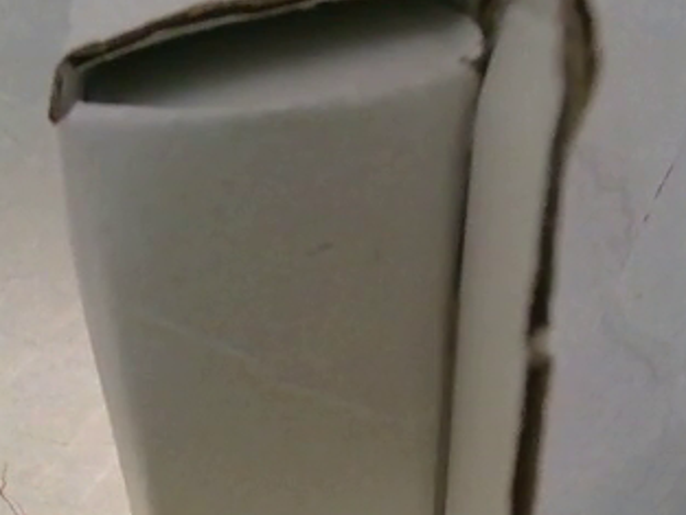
> Say how far the paper box at (288,364) is from the point at (268,478). I need it in centimetres. Tell me briefly.
Looks like 0.9 cm.
> Checking: how far is the point at (303,465) from my camera right now? I need it in centimetres. Answer in a sentence.
It's about 5.9 cm away.
> How far does the camera sit from the paper box at (288,364)? I need it in centimetres. Tell me briefly.
About 5.6 cm from the camera.
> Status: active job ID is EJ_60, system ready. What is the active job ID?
EJ_60
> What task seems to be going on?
Possibly inspecting or picking up a box
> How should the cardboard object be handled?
Grip it gently by its sides so the thin cardboard doesn't get crushed.
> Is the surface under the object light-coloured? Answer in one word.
Yes
